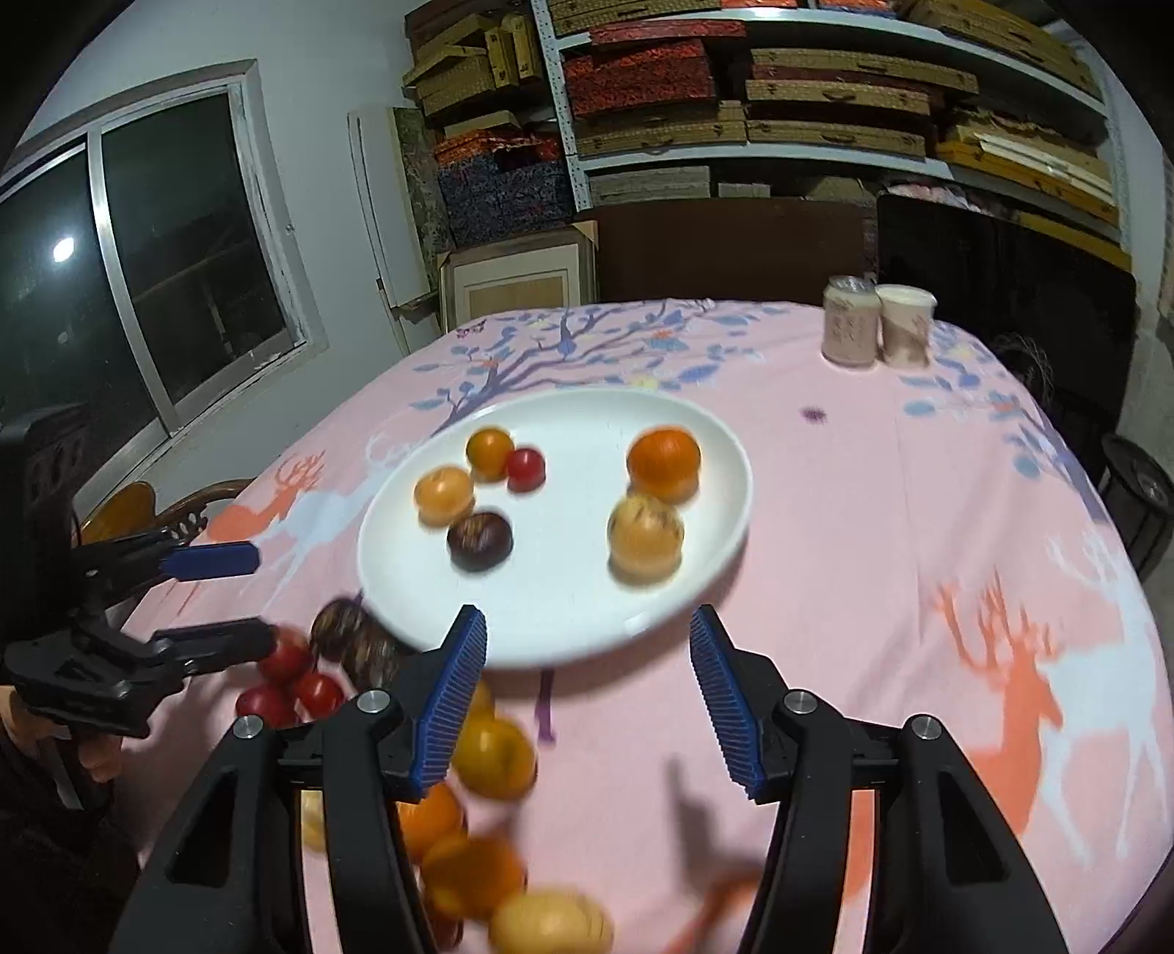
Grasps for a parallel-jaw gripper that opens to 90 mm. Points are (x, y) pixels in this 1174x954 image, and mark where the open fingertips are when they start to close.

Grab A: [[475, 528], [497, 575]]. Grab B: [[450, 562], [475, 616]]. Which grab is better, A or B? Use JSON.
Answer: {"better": "A", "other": "finger_hits_object"}

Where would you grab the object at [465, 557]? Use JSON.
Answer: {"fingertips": [[441, 553], [526, 525]]}

